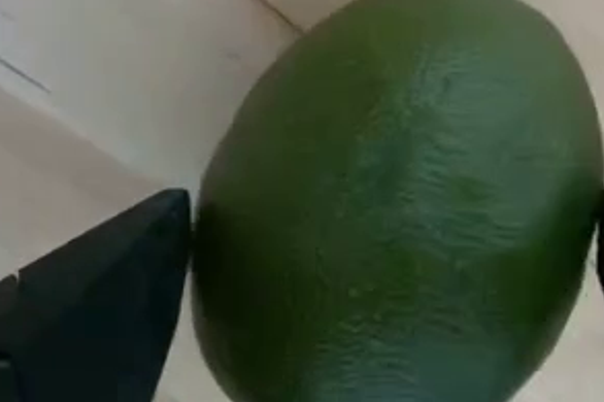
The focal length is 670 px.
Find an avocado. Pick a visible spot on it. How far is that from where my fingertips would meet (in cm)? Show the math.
Where the fingertips would meet: at (408, 226), depth: about 10.9 cm
Avocado: at (403, 219), depth: about 9.6 cm
Ahead = object depth - fingertip depth = 9.6 - 10.9 = -1.3 cm
Right of the fingertips: about -0.2 cm
Down from the fingertips: about -0.3 cm
Straight-line distance = sqrt(ahead^2 + right^2 + down^2) = sqrt((-1.3)^2 + (-0.2)^2 + (-0.3)^2) = 1.3 cm
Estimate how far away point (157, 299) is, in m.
0.09
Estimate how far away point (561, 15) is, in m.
0.15
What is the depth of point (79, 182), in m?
0.15
